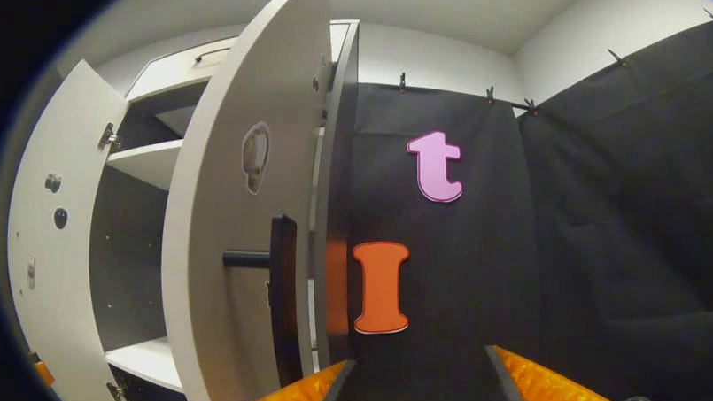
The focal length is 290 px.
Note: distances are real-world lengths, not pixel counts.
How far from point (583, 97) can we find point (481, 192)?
54.1 cm

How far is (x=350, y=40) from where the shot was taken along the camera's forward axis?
0.45 meters

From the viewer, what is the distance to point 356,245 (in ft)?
2.82

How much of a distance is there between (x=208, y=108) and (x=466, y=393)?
1035mm

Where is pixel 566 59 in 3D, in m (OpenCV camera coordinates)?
(1.068, -0.953, 1.066)

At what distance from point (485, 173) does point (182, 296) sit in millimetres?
943

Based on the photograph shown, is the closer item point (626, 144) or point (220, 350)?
point (220, 350)

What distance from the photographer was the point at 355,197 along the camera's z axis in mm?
901

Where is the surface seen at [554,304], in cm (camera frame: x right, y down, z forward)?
(63.2, 37.4, 69.4)

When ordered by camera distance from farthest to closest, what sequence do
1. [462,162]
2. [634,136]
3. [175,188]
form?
1. [462,162]
2. [634,136]
3. [175,188]

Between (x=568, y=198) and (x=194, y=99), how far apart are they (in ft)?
3.54

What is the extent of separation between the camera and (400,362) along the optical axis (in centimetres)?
74.2

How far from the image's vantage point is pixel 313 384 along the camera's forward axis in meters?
0.11

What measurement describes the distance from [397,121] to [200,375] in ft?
3.23

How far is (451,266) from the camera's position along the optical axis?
2.658 feet

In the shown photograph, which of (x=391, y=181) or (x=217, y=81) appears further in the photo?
(x=391, y=181)

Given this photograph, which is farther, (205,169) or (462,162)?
(462,162)

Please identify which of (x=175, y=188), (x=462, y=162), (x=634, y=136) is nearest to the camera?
(x=175, y=188)

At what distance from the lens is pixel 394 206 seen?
879mm

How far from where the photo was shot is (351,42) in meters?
0.45

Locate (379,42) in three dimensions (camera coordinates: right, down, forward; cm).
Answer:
(7.8, -104.3, 141.5)

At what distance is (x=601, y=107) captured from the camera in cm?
59.6

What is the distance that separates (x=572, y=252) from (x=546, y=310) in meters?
0.24
